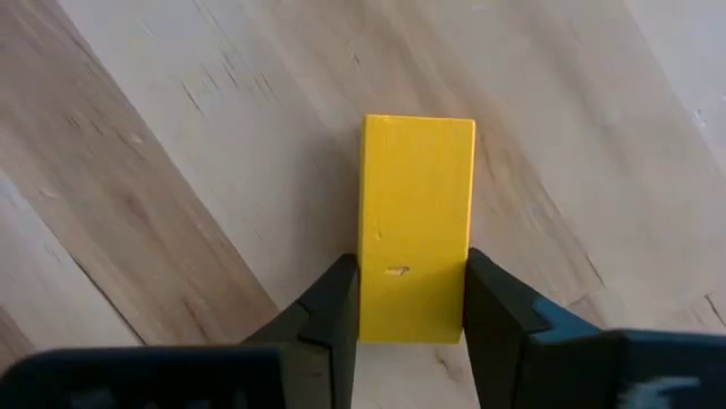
The longest side of the yellow bar is approximately 2.3 in.
